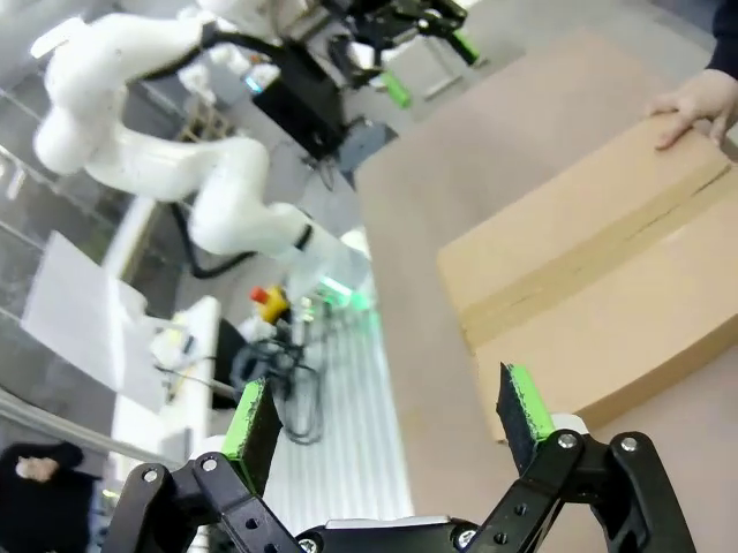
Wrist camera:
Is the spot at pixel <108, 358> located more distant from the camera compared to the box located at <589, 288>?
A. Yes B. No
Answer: A
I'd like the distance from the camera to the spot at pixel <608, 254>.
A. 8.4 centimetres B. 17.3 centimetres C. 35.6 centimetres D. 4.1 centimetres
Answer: C
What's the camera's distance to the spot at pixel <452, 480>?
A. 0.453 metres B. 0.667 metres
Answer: A
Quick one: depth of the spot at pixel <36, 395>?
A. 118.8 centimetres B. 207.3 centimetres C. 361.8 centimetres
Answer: B
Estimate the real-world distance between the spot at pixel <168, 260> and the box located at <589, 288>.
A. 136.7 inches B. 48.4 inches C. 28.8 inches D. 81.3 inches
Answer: A
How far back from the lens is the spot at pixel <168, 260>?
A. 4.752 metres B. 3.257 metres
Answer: B
